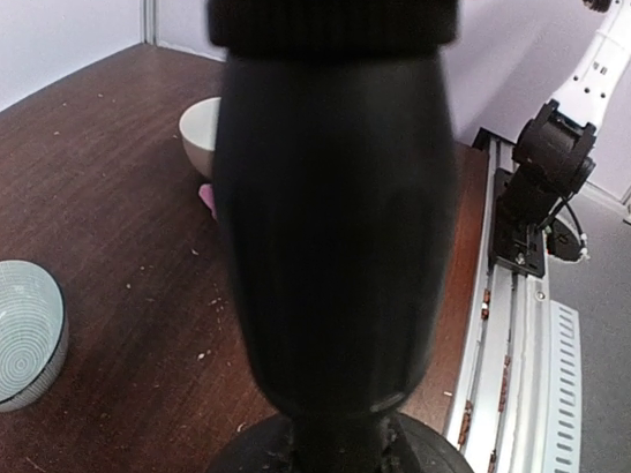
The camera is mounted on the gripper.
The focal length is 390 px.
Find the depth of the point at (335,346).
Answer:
4.8 cm.
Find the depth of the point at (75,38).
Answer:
55.6 cm.
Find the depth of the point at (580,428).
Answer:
25.2 cm.
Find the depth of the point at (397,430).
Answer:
8.1 cm.
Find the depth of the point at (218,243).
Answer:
34.7 cm.
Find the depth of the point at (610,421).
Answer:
25.6 cm.
